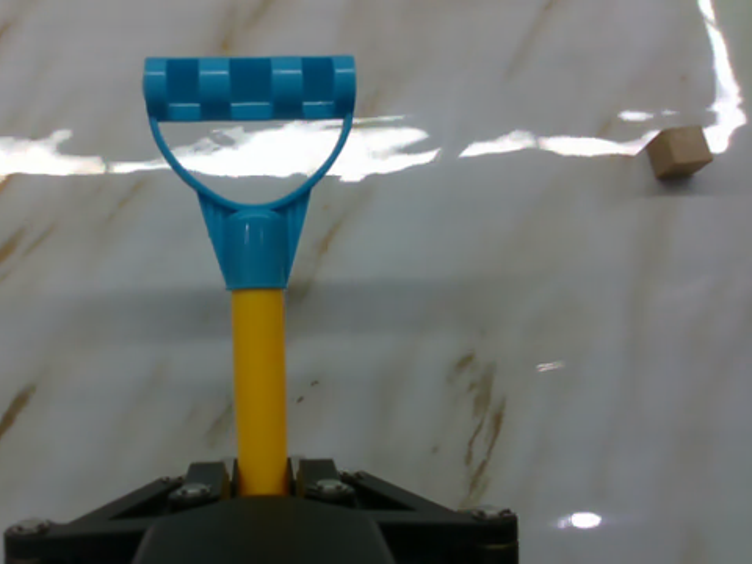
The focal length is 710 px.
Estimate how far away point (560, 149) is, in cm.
36.6
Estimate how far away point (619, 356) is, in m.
0.335
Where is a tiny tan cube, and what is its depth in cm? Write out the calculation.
Pixel: (679, 149)
Edges: (671, 129), (687, 176)
Apparent size = √((687 − 671)² + (176 − 129)²) = 50 px
Actual size ≈ 2.5 cm
Distance from the camera = focal length × actual size ÷ apparent size = 710 × 2.5 ÷ 50 = 35.5 cm
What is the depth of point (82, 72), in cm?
37.6
